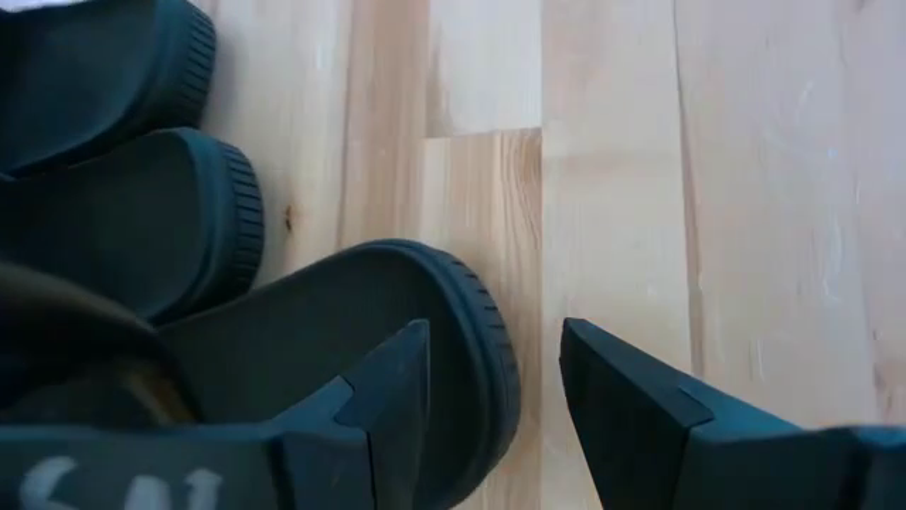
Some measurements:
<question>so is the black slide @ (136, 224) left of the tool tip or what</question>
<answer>Yes</answer>
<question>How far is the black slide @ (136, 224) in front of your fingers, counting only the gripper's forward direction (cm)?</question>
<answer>7.1 centimeters</answer>
